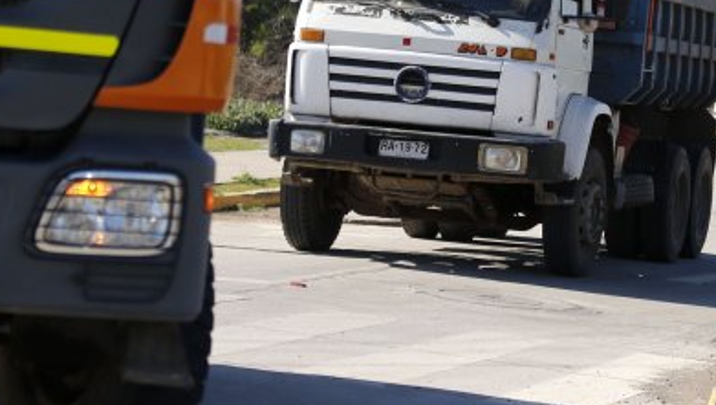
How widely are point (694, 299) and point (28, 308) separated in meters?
11.8

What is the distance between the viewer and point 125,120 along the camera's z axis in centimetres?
667

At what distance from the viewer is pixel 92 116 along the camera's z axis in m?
6.63

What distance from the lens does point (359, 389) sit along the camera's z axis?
11.4 metres

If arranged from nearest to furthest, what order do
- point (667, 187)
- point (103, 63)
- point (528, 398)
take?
point (103, 63), point (528, 398), point (667, 187)

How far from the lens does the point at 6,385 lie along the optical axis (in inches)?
316

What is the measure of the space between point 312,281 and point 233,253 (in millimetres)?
2027

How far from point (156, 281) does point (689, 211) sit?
15255 mm

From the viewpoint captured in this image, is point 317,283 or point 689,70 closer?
point 317,283

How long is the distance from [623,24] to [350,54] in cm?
263

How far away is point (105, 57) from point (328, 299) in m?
9.10

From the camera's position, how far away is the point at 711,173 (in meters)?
22.2

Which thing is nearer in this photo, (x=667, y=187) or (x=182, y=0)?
(x=182, y=0)

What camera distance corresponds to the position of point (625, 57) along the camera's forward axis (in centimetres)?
1895

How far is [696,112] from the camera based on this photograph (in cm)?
2196

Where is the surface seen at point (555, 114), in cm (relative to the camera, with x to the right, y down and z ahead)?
(147, -65, 1769)

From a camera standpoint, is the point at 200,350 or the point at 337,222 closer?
the point at 200,350

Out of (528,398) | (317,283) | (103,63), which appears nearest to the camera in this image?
(103,63)

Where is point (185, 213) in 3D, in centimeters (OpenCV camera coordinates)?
(-48, 3, 666)

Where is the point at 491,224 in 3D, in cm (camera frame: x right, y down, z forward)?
(103, 17, 1838)

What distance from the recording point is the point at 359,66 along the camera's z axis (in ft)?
57.1

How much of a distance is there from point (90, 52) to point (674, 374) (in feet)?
23.4

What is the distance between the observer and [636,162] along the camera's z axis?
20547 millimetres
